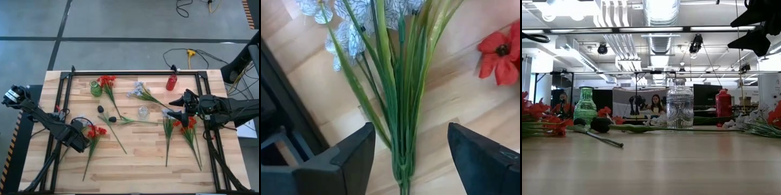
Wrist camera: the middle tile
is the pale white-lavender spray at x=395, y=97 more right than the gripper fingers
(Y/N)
N

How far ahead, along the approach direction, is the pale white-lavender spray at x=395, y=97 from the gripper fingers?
The pale white-lavender spray at x=395, y=97: 2.3 centimetres.

